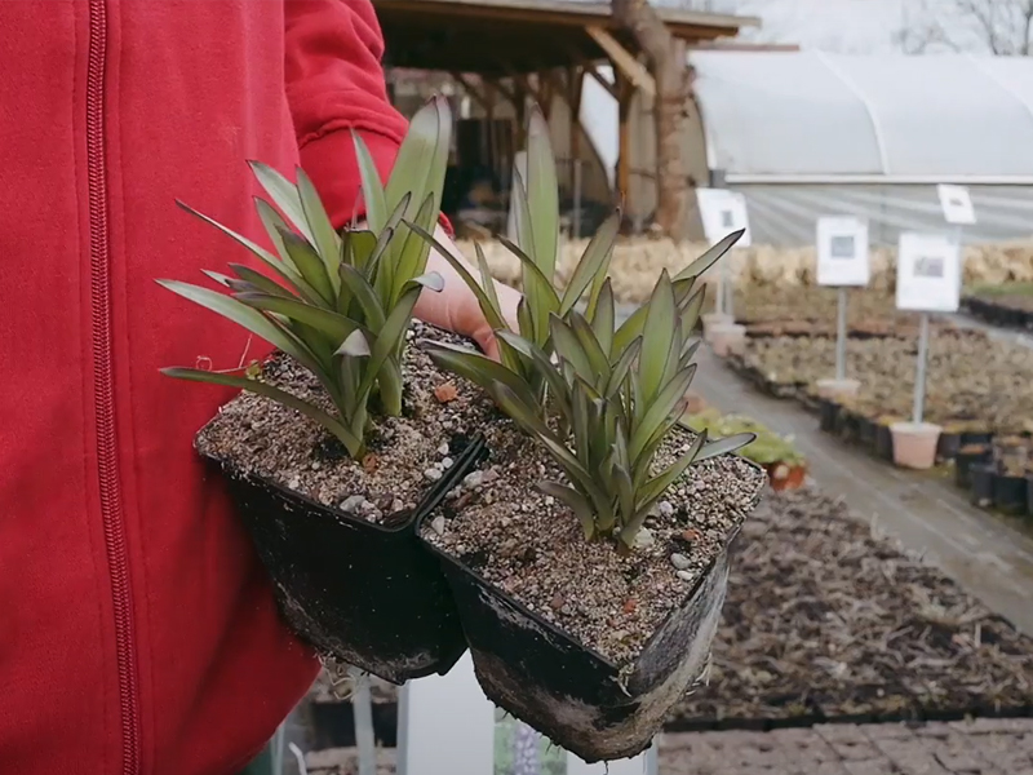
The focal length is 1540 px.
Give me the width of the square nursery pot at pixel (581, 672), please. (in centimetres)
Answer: That'd be about 9.7 centimetres.
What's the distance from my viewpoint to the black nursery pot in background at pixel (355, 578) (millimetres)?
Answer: The depth is 624 millimetres.
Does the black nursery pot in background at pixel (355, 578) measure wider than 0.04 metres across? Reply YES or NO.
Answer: YES
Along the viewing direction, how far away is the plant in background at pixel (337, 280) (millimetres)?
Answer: I'd estimate 614 millimetres.
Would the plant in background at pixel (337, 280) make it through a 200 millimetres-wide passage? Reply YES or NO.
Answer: YES
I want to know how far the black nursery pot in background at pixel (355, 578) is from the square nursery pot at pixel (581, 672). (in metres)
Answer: 0.105 metres or so.
